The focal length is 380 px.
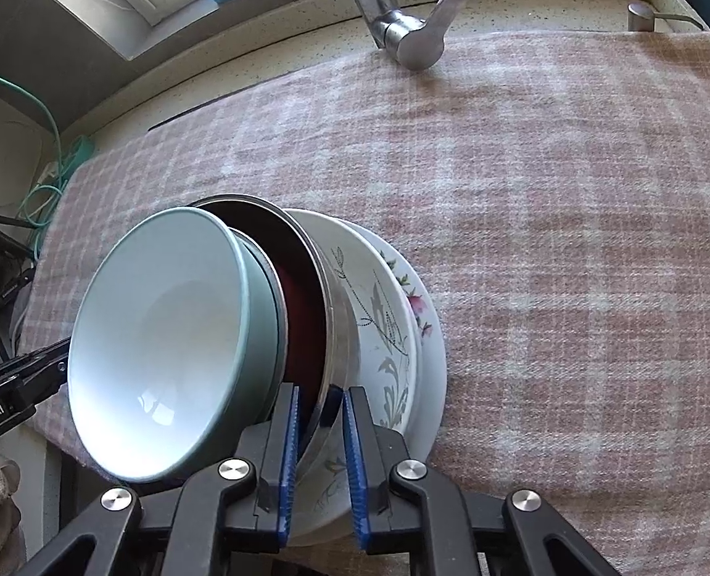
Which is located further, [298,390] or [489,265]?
[489,265]

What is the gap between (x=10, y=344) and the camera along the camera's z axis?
46.2 cm

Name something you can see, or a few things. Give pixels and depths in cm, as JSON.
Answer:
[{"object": "white plates", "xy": [392, 342], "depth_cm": 17.9}, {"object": "metal bowl", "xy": [337, 330], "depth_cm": 12.3}]

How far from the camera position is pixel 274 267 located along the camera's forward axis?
135 millimetres

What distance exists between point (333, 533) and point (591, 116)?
316mm

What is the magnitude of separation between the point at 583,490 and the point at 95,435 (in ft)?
0.787

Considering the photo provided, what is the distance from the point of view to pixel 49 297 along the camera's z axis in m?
0.412

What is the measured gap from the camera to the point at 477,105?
10.11 inches

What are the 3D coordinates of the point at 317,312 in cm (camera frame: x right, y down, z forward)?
(-1.3, 0.8, 12.9)

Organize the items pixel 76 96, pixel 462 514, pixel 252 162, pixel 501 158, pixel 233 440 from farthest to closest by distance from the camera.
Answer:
pixel 76 96
pixel 252 162
pixel 501 158
pixel 233 440
pixel 462 514

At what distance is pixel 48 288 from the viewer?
419mm

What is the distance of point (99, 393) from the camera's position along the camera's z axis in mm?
137

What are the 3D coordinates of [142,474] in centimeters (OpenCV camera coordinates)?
(-7.2, 6.4, 10.4)

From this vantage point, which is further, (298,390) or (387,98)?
(387,98)

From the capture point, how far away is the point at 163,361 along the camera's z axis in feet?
0.477

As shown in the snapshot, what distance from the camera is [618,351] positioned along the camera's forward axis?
0.570 feet

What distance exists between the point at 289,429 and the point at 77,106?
0.829m

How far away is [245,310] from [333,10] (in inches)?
18.40
